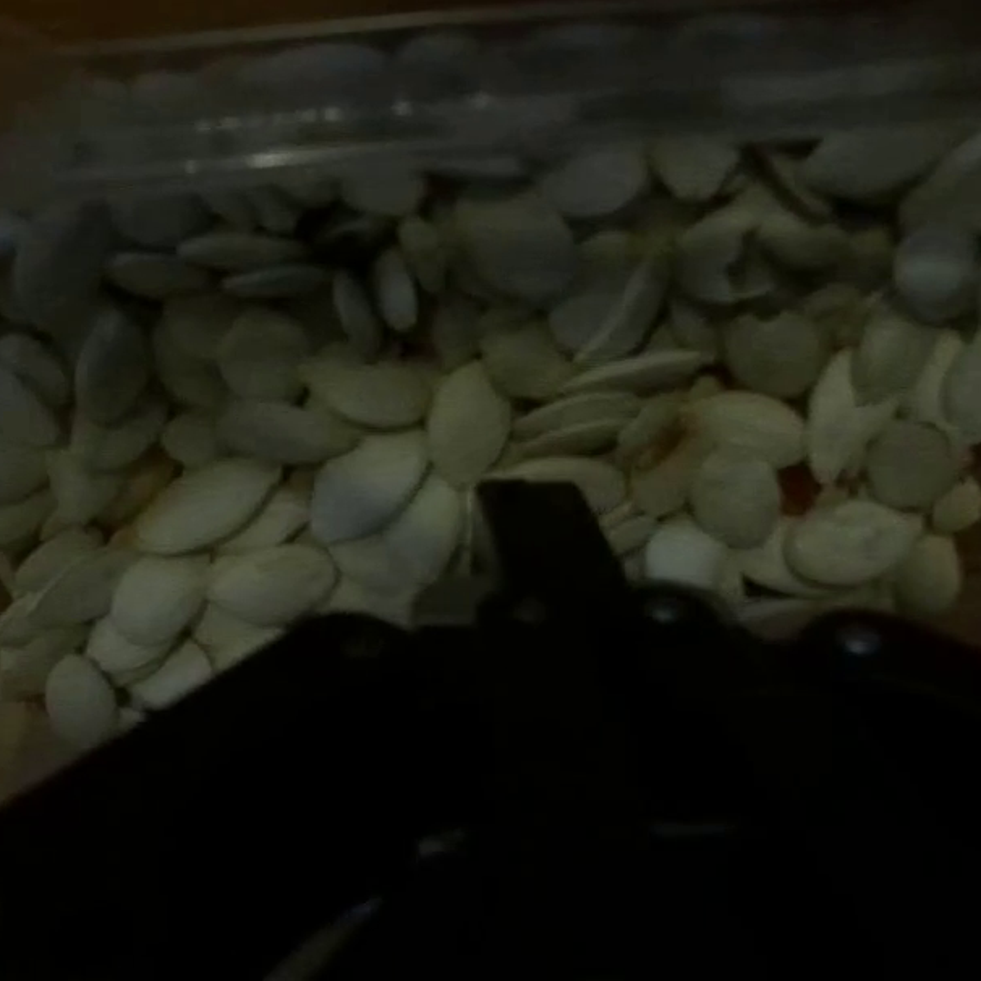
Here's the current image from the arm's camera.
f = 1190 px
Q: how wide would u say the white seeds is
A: 12 mm
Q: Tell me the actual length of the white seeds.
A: 20 mm
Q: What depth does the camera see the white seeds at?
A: 169 mm
